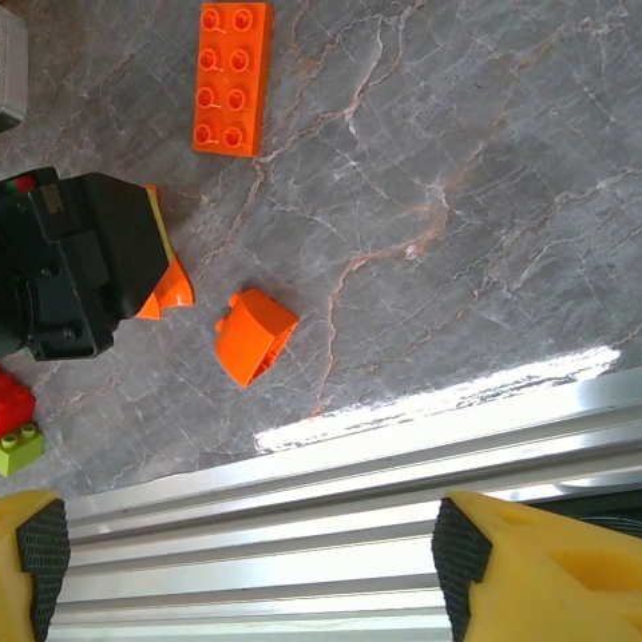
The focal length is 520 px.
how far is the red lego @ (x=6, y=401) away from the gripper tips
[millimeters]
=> Close to 297 millimeters.
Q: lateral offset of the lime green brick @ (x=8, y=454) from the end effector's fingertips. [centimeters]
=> It's 16 centimeters to the left.
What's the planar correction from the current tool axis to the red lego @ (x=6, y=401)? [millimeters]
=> Move the gripper 160 millimeters to the left and 128 millimeters down.
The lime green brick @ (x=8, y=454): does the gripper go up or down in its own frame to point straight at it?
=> Move the gripper down.
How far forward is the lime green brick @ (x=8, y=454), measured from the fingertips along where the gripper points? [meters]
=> 0.20 meters along the approach axis.
